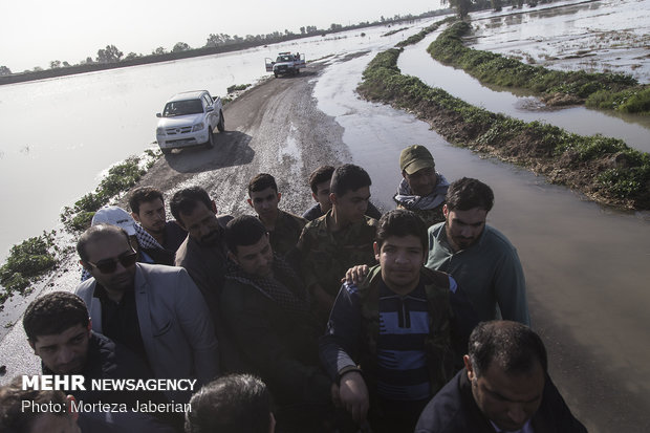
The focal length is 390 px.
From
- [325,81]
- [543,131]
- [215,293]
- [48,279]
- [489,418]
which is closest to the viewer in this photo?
[489,418]

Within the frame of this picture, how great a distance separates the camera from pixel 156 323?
2.69 m

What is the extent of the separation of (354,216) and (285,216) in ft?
3.66

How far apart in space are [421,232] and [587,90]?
18417 mm

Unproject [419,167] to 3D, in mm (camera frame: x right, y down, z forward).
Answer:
(950, -493, 3920)

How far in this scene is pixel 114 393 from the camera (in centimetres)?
229

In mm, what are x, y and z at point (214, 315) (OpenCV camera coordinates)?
(-892, 795, 3158)

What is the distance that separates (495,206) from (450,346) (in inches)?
260

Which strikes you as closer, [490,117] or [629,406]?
[629,406]

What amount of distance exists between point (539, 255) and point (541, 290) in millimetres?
1025

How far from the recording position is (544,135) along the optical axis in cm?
1070

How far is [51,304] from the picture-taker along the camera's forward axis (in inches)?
85.0

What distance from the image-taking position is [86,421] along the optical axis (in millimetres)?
1998

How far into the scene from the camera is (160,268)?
2.85 meters

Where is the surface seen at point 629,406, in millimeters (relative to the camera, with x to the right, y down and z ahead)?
(2907, 1811, 3738)

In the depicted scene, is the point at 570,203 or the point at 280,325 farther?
the point at 570,203

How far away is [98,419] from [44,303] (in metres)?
0.69

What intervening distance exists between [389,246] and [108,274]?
1.88 meters

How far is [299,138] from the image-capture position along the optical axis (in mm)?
15344

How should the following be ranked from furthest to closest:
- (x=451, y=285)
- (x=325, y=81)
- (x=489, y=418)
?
(x=325, y=81) > (x=451, y=285) > (x=489, y=418)

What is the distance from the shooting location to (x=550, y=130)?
10914mm

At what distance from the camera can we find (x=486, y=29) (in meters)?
62.2

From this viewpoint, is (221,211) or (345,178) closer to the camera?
(345,178)
